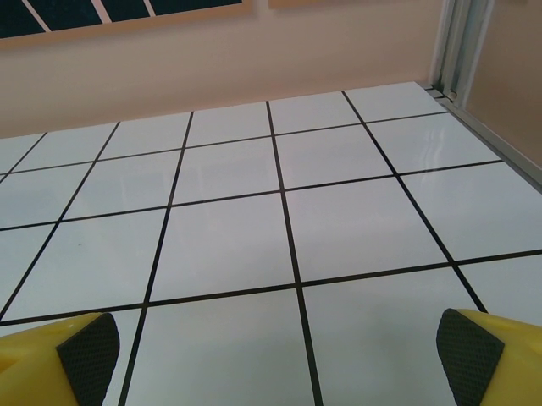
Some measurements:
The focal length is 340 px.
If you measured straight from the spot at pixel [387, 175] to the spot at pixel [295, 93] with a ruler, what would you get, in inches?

roughly 8.9in

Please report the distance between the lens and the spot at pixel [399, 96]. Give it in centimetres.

roughly 41.2cm

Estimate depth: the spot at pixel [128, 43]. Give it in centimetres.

roughly 41.3cm

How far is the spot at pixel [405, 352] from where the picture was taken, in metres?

roughly 0.176m

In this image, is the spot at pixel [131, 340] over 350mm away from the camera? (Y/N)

N

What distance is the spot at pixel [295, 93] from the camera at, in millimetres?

roughly 465mm

